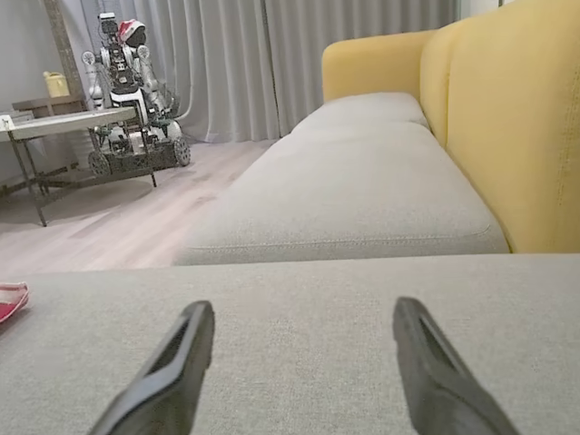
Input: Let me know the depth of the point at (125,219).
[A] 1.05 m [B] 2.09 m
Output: [B]
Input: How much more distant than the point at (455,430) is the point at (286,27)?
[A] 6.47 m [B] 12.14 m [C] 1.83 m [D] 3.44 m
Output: [D]
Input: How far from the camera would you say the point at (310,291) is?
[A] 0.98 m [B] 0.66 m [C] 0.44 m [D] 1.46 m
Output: [C]
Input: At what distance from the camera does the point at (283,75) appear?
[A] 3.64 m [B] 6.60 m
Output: [A]
